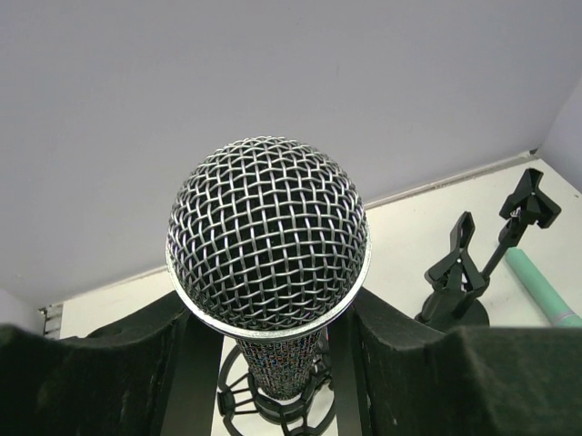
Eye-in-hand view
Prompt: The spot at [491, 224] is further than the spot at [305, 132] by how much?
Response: 12.9 centimeters

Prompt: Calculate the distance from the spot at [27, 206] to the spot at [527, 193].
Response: 67.9 centimeters

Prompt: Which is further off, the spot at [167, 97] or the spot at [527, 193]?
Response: the spot at [167, 97]

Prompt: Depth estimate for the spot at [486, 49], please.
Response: 59.4 centimeters

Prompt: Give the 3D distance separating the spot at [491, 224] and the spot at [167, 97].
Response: 65.9 centimeters

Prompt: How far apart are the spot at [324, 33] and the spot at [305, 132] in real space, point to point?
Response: 16.2 centimeters

